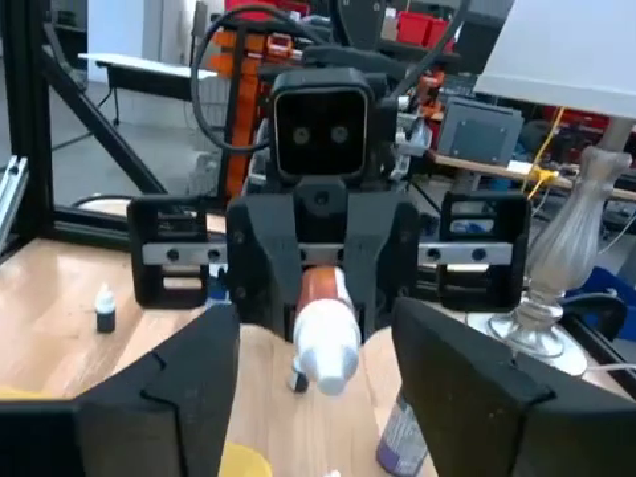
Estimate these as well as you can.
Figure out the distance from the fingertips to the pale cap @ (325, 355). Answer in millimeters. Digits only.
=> 13
